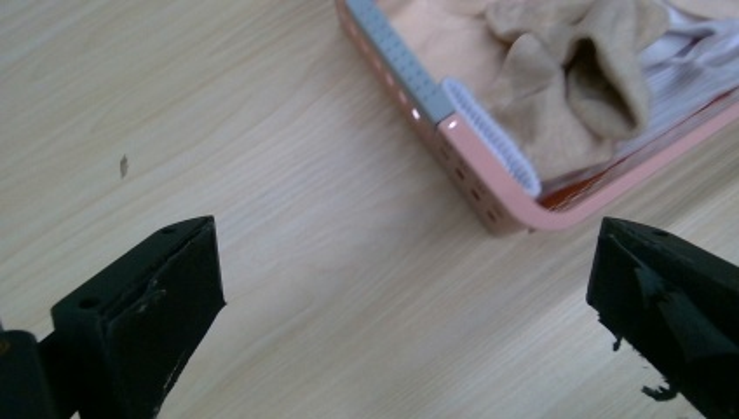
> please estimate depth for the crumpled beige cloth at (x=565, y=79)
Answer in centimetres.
about 18.6 cm
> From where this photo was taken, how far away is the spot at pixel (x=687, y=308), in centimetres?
about 6.4 cm
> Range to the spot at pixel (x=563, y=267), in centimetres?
about 22.3 cm
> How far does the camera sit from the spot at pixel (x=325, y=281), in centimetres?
about 23.1 cm
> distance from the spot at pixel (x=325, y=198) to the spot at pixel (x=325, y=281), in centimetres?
about 5.3 cm
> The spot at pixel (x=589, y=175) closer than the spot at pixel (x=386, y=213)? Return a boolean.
true
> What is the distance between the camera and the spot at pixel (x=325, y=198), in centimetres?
about 24.4 cm
